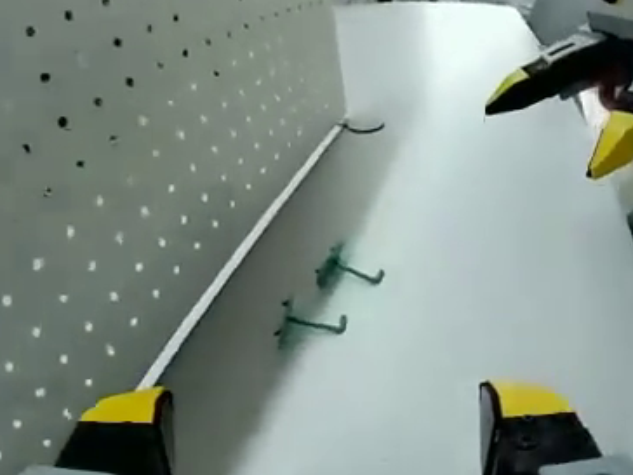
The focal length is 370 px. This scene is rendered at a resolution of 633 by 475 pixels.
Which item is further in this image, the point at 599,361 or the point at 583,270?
the point at 583,270

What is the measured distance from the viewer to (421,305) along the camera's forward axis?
25.5cm

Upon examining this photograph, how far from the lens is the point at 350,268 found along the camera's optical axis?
288 millimetres

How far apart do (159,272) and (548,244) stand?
1.012 feet

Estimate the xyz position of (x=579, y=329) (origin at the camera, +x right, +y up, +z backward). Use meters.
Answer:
(0.186, -0.068, -0.207)

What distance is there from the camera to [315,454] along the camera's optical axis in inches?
7.36

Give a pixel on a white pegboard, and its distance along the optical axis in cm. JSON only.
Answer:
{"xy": [59, 143], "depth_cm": 15.0}

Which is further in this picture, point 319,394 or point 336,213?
point 336,213

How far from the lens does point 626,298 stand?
212mm

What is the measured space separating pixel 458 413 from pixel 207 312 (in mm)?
198

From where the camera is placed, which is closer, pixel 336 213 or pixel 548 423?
pixel 548 423

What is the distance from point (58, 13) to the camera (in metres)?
0.124

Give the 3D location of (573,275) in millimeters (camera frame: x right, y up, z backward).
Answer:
(205, -33, -242)

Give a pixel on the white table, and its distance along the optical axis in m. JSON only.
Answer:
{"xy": [491, 300], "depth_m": 0.245}

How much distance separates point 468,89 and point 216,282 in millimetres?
507

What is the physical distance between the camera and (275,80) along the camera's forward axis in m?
0.323

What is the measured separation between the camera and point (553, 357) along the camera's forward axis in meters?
0.199

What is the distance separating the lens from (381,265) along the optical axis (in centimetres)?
29.1

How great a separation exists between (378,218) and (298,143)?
125mm
